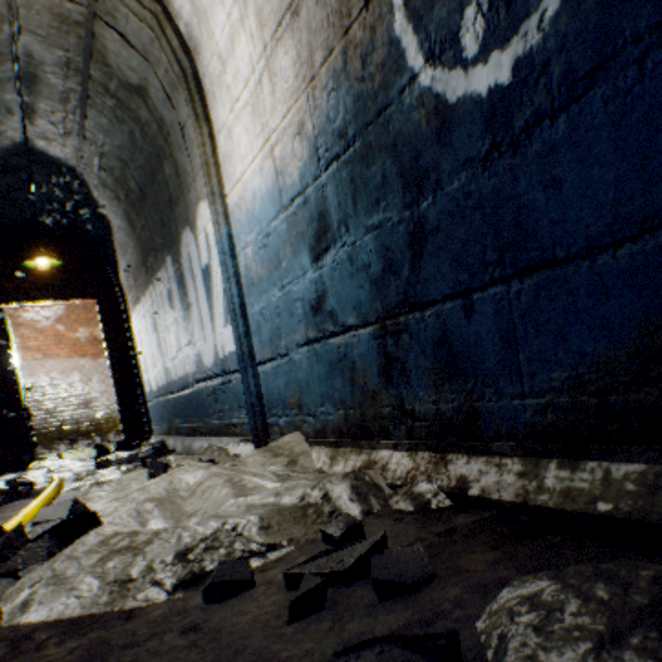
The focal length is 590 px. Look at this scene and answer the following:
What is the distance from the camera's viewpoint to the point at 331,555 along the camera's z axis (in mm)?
1212

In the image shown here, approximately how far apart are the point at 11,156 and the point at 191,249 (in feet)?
8.91

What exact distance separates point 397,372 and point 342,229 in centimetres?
63

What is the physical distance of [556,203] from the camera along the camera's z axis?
1352 millimetres

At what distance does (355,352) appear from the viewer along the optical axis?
94.3 inches

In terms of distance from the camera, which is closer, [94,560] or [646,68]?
[646,68]

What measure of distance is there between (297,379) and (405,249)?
125 cm

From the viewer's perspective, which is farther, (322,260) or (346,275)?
(322,260)

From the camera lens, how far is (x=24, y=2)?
4278mm

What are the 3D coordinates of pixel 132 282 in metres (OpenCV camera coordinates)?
(-2.31, -0.52, 7.64)

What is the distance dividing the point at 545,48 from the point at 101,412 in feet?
42.7

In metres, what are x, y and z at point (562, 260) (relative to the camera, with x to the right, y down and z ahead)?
(0.55, -0.16, 1.35)

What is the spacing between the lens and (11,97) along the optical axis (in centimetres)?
536

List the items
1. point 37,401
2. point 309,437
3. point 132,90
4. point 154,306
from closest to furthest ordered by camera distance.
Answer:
point 309,437 → point 132,90 → point 154,306 → point 37,401

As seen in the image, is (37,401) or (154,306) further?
(37,401)

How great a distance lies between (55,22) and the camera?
4.42m

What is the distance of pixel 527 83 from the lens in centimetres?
141

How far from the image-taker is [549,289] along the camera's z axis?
1.39 meters

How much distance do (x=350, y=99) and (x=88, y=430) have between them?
12.1m

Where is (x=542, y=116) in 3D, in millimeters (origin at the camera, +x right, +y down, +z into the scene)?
(495, -492, 1376)

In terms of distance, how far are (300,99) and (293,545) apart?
183 centimetres

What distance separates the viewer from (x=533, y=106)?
140cm

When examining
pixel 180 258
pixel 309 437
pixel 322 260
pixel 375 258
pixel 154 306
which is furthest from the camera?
pixel 154 306
